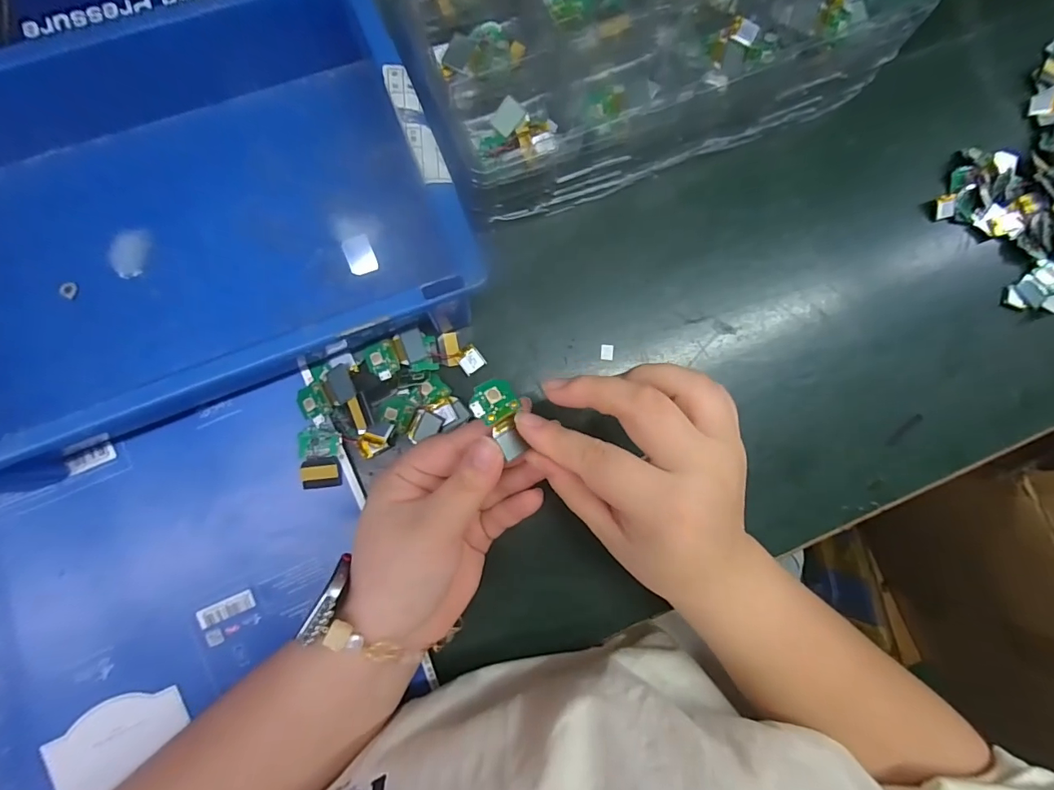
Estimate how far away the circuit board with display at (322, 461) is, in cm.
28.6
